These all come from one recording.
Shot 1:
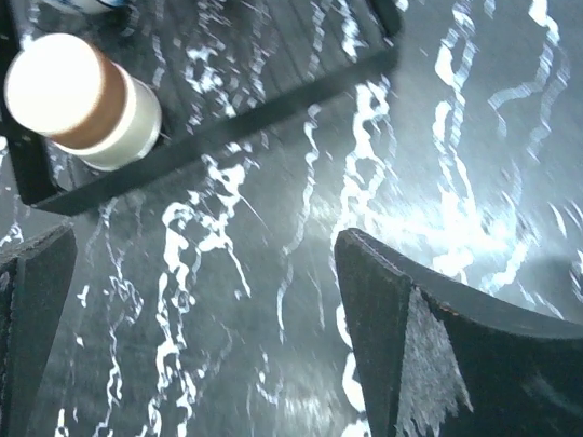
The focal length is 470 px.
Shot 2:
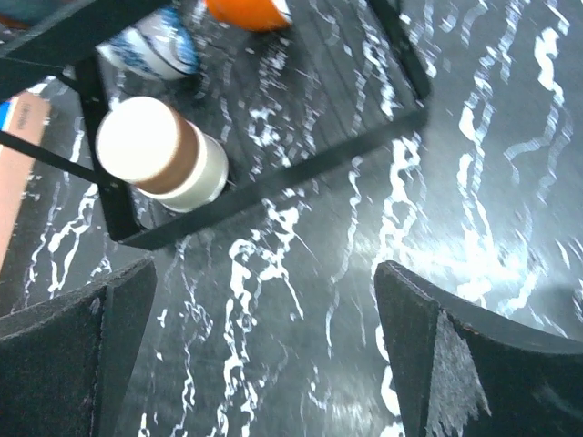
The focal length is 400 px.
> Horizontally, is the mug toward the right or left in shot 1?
left
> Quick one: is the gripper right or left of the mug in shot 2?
right
